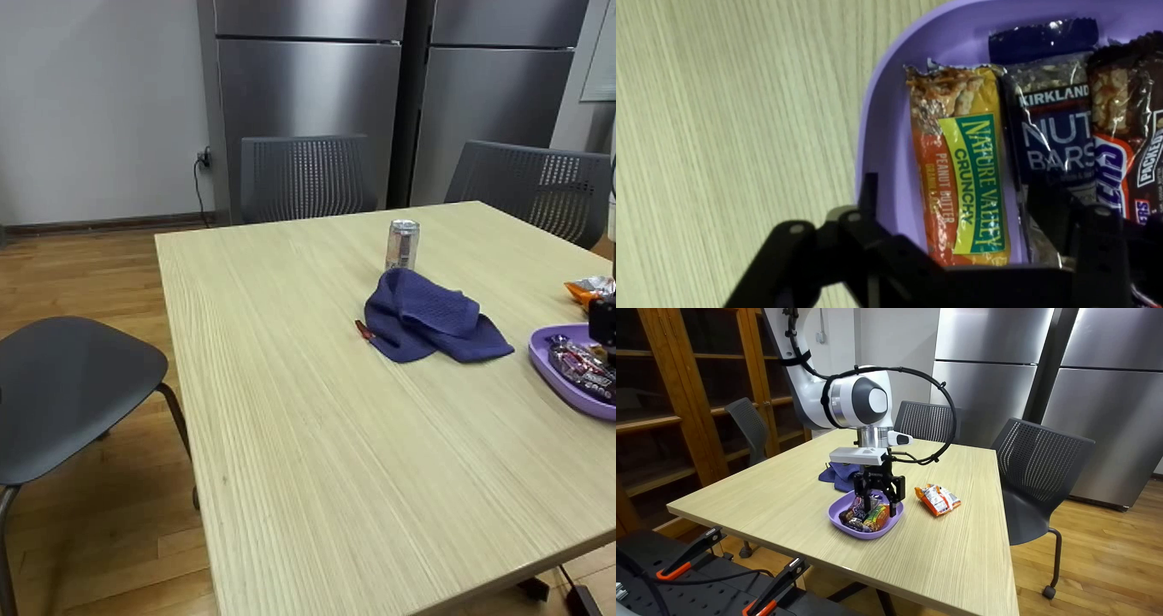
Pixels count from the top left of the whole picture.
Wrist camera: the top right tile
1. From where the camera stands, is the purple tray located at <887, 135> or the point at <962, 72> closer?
The point at <962, 72>
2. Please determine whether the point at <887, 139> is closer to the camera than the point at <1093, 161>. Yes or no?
No
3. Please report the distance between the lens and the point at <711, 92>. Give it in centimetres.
~21.8 cm
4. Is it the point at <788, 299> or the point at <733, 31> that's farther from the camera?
The point at <733, 31>
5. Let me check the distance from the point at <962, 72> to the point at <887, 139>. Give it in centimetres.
~5.9 cm
